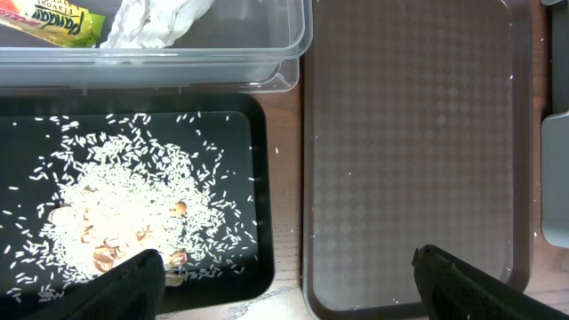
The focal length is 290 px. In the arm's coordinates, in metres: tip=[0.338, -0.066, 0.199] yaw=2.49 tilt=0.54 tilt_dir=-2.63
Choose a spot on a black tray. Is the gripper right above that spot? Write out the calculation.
Black tray: at (237, 134)
Where the gripper would land: (238, 200)
Error right in the picture ~ -0.002 m
Error up in the picture ~ 0.067 m
Picture right, in the arm's axes = (cos(yaw), sin(yaw)) = (cos(2.49), sin(2.49)) = (-0.795, 0.606)
Picture up, in the arm's axes = (-sin(yaw), cos(yaw)) = (-0.606, -0.795)
Move = error right * picture right + error up * picture up = -0.002 * (-0.795, 0.606) + 0.067 * (-0.606, -0.795) = (-0.039, -0.054) m
Target = tip + move = (0.338, -0.066) + (-0.039, -0.054) = (0.299, -0.120) m
Length of the move = sqrt((-0.039)**2 + (-0.054)**2) = 0.067 m
Lined up (within 0.02 m)? 0.067 >= 0.02, so no
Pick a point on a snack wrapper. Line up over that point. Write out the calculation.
Snack wrapper: at (54, 20)
Where the gripper would land: (238, 200)
Error right in the picture ~ -0.160 m
Error up in the picture ~ 0.156 m
Picture right, in the arm's axes = (cos(yaw), sin(yaw)) = (cos(2.49), sin(2.49)) = (-0.795, 0.606)
Picture up, in the arm's axes = (-sin(yaw), cos(yaw)) = (-0.606, -0.795)
Move = error right * picture right + error up * picture up = -0.160 * (-0.795, 0.606) + 0.156 * (-0.606, -0.795) = (0.033, -0.221) m
Target = tip + move = (0.338, -0.066) + (0.033, -0.221) = (0.371, -0.287) m
Length of the move = sqrt(0.033**2 + (-0.221)**2) = 0.223 m
Lined up before the move (within 0.02 m)? 0.223 >= 0.02, so no
